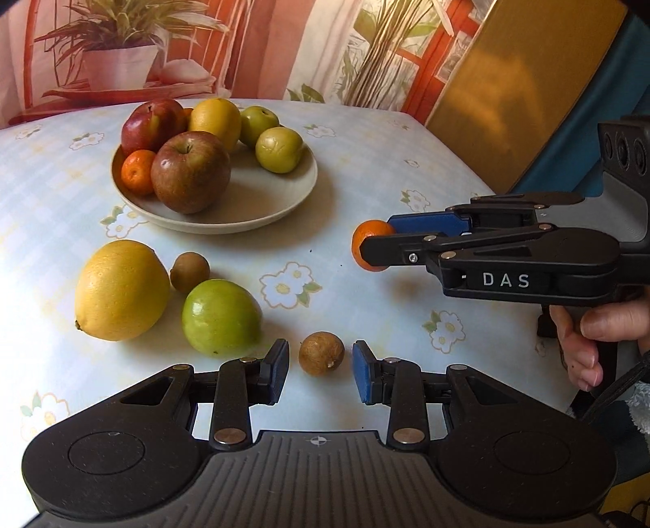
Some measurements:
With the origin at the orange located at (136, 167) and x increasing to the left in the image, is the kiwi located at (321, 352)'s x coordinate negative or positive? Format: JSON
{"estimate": "negative"}
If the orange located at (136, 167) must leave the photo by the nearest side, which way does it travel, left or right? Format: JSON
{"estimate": "left"}
